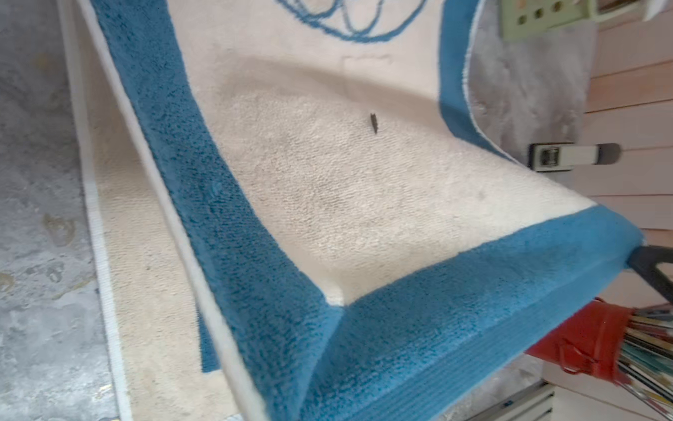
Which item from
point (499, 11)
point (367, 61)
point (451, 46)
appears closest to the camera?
point (367, 61)

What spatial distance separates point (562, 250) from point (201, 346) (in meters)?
0.233

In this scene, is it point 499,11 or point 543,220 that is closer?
point 543,220

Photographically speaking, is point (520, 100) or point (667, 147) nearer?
point (520, 100)

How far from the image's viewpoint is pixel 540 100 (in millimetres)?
530

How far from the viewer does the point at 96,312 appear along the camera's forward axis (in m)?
0.160

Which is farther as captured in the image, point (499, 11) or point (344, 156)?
point (499, 11)

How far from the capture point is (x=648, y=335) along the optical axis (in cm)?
43.0

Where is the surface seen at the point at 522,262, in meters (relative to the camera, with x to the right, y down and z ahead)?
(0.100, 0.029, 0.204)

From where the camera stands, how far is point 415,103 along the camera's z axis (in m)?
0.319

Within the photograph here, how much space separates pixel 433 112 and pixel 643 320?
1.141ft

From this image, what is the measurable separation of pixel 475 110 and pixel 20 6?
40.0 centimetres

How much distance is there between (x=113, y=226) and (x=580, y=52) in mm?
694

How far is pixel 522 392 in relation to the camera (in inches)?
23.27

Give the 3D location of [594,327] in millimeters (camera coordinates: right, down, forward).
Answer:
(307, 137, 459)

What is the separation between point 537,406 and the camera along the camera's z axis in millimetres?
627

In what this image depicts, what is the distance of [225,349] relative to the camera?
7.9cm

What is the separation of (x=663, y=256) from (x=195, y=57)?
0.354 m

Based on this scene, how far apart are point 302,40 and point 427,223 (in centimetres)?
14.0

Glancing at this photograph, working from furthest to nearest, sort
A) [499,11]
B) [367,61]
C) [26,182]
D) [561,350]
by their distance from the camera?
[561,350]
[499,11]
[367,61]
[26,182]

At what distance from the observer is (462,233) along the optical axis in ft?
0.652

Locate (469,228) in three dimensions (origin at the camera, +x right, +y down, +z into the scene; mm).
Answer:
(71, 11, 203)

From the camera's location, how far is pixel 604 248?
0.268 metres
